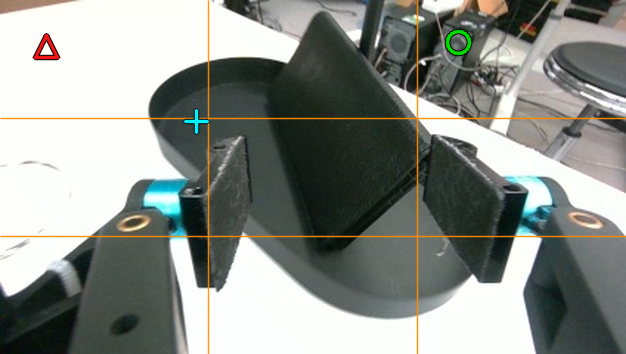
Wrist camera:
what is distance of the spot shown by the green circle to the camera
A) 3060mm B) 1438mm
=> B) 1438mm
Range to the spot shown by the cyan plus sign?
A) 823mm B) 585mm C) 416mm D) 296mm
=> D) 296mm
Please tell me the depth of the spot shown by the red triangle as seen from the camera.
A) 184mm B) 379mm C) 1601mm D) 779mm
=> B) 379mm
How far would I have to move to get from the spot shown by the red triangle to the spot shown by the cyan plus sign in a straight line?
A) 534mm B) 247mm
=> B) 247mm
